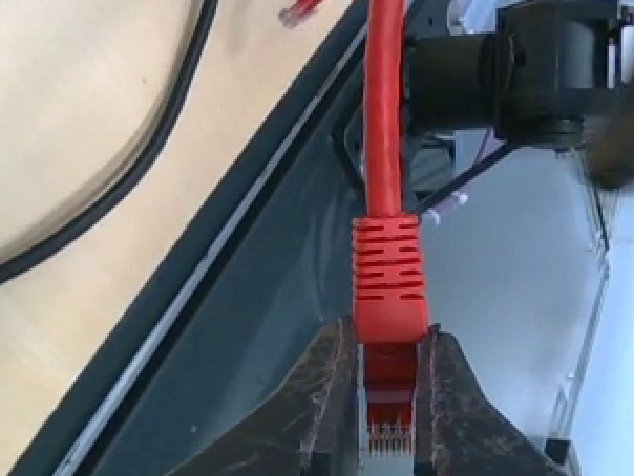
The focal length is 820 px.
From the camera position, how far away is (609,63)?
0.460m

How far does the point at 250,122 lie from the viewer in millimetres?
415

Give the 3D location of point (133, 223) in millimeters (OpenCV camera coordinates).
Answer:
(-74, -6, 350)

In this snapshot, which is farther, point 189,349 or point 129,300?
point 189,349

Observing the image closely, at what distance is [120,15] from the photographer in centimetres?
34.1

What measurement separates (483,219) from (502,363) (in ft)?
0.471

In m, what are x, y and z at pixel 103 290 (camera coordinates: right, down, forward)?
(-0.083, 0.021, 0.336)

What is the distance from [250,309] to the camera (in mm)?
415

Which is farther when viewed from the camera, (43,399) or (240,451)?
(43,399)

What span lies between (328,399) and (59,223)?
0.234 m

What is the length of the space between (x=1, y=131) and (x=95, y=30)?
0.060 m

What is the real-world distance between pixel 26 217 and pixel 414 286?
0.663ft

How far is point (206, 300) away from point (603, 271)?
2.695ft

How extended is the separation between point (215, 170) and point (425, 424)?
307 mm

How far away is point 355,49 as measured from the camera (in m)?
0.502

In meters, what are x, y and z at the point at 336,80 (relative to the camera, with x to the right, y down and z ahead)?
(0.012, -0.092, 0.483)

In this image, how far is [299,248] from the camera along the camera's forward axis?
17.74 inches

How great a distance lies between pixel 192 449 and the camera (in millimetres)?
381

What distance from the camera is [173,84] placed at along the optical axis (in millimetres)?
368

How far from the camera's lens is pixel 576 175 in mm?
947

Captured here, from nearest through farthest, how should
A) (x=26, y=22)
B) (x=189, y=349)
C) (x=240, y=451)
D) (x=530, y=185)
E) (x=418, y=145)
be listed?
(x=240, y=451), (x=26, y=22), (x=189, y=349), (x=418, y=145), (x=530, y=185)

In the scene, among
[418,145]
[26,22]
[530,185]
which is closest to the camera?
[26,22]

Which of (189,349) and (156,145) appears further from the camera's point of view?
(189,349)
